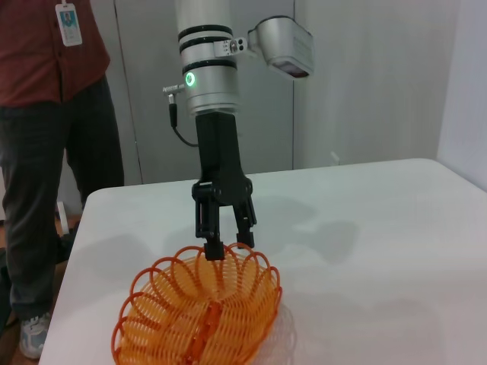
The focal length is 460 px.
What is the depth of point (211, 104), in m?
0.44
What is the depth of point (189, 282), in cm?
48.1
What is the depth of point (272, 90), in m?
1.99
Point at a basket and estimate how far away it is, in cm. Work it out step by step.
Pixel: (202, 312)
Opposite edges: (123, 304), (278, 304)
Apparent size = 278 - 123 = 155 px
Physical size ~ 16.1 cm
Distance from the camera = focal length * physical size / apparent size = 460 * 16.1 / 155 = 47.8 cm
